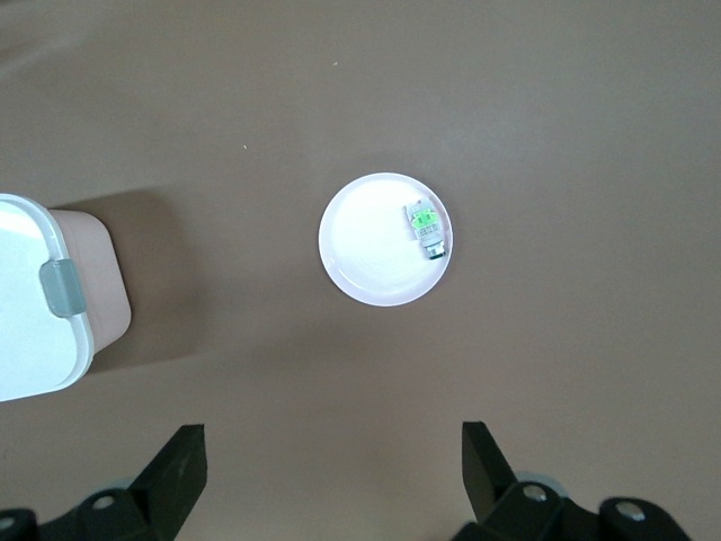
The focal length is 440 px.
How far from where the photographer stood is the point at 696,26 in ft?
1.80

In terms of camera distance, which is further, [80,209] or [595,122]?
[80,209]

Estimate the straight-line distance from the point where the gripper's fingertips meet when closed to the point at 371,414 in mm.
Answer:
522

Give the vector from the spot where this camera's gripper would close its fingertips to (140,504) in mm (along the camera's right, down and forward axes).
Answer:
(-46, -1, -54)

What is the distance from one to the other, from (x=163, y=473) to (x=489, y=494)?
8.8cm

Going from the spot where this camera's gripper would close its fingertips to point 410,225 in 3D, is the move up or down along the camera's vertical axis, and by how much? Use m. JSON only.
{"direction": "up", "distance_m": 0.124}

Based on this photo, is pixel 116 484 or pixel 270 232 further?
pixel 116 484

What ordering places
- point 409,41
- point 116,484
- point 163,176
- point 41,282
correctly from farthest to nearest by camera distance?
point 116,484 → point 163,176 → point 409,41 → point 41,282

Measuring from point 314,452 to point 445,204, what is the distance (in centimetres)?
42.6

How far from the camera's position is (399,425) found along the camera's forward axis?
66.2 cm

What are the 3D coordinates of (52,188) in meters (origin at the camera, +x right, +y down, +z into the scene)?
(-0.454, -0.122, 0.631)

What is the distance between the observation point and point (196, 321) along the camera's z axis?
65.3 centimetres

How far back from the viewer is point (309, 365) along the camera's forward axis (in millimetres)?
655

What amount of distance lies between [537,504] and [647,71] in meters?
0.65

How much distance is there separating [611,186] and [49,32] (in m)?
0.80

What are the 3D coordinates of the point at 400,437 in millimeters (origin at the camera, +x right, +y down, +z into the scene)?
(57, 253, 665)

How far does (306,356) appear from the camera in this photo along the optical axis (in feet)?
2.14

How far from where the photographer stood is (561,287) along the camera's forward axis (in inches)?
24.15

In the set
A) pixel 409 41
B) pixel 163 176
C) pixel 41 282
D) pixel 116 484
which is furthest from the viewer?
pixel 116 484

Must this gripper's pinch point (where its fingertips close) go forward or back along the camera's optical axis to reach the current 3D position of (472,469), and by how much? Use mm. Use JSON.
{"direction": "back", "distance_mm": 26}

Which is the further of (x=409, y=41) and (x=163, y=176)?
(x=163, y=176)

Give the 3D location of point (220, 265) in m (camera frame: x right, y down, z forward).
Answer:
(-0.209, -0.010, 0.637)

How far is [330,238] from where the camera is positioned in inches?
24.13

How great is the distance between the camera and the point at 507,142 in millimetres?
586

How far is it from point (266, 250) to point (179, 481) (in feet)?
1.70

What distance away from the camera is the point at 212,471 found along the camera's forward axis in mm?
694

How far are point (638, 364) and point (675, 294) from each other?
0.11 m
